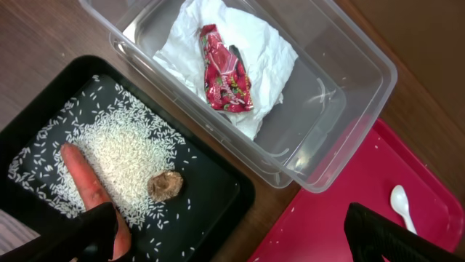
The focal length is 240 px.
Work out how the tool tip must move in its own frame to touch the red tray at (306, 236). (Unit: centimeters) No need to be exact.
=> right: 11cm, down: 23cm, forward: 18cm
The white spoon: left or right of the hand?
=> right
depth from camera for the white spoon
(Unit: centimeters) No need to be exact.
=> 39cm
